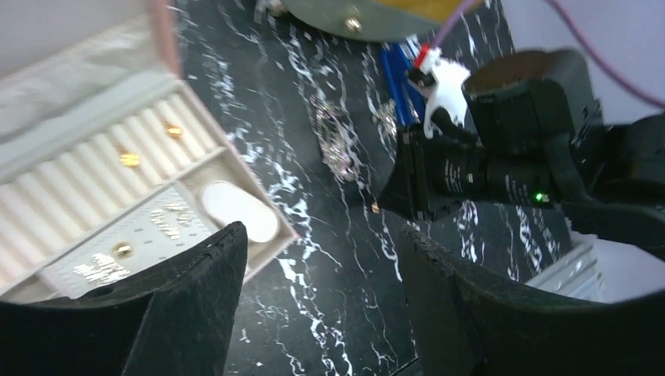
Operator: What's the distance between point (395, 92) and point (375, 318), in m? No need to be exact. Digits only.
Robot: 0.30
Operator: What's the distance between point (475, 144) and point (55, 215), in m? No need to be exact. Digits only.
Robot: 0.34
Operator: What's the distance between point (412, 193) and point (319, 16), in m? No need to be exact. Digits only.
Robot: 0.23
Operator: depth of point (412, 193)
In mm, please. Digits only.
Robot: 343
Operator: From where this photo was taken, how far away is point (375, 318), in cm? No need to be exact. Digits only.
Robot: 43
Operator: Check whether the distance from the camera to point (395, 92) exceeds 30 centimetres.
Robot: yep
